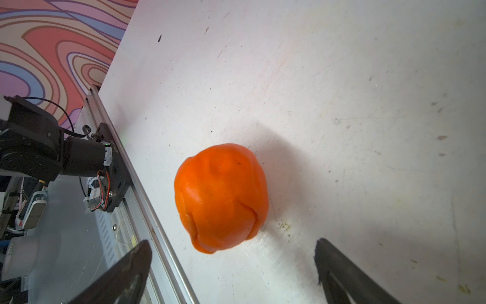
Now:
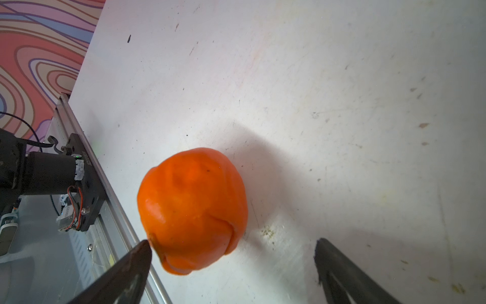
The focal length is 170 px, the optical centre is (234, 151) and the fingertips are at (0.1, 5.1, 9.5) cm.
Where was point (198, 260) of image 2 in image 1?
[225, 239]
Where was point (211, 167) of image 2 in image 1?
[241, 161]
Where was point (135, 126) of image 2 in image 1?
[162, 120]
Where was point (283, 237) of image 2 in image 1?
[298, 231]
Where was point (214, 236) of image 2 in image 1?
[241, 221]
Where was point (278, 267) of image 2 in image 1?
[293, 257]
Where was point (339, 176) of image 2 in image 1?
[356, 179]
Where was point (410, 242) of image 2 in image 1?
[421, 243]
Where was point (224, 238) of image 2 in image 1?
[249, 224]
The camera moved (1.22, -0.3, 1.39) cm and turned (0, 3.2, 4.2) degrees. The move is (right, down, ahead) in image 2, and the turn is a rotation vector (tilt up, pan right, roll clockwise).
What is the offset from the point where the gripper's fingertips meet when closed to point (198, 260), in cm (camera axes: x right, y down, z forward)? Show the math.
Match in image 1: (225, 239)
Lens distortion: small
Without the rotation = (225, 239) rotated by (0, -3.2, -4.2) degrees = (222, 240)
Disparity in x = 222 - 198 = 24 px
Pixels from centre = 222 - 234 = -12 px
Depth = (focal length · move right - pixels from centre · move ahead) / disparity = (170 · 1.22 - (-12) · 1.39) / 24 = (207.4 - (-16.68)) / 24 = 224.08 / 24 = 9.3 cm
Right of the camera ≈ -2.0 cm
Down from the camera ≈ 5.5 cm
From the fingertips = (right, down, depth) - fingertips = (-2.0, 5.5, 9.3) - (0.1, 5.1, 9.5) = (-2.1, 0.4, -0.2) cm
If I closed now, would that point be between the fingertips? maybe
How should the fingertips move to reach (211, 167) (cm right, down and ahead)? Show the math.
Match in image 1: (241, 161)
Lens distortion: small
Without the rotation = (241, 161) rotated by (0, -3.2, -4.2) degrees = (232, 161)
Disparity in x = 232 - 211 = 21 px
Pixels from centre = 232 - 234 = -2 px
Depth = (focal length · move right - pixels from centre · move ahead) / disparity = (170 · 1.22 - (-2) · 1.39) / 21 = (207.4 - (-2.78)) / 21 = 210.18 / 21 = 10.0 cm
Right of the camera = (x - centre x) · depth / focal length = (211 - 234) · 10.0 / 170 = -1.4 cm
Down from the camera = (y - centre y) · depth / focal length = (167 - 151) · 10.0 / 170 = 0.9 cm
From the fingertips = (right, down, depth) - fingertips = (-1.4, 0.9, 10.0) - (0.1, 5.1, 9.5) = (-1.5, -4.2, 0.5) cm
If I closed now, would that point be between the fingertips? no
